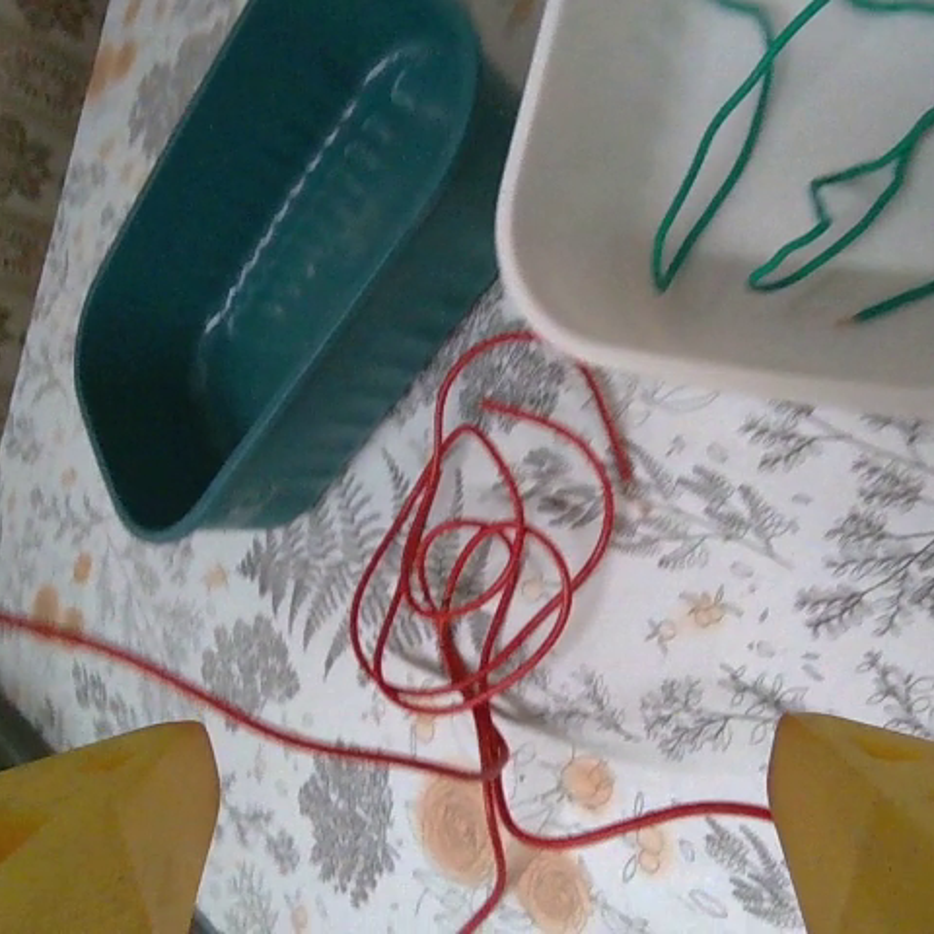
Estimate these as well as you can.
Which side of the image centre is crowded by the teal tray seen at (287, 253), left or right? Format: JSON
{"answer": "left"}

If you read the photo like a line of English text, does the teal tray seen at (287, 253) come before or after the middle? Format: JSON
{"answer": "before"}

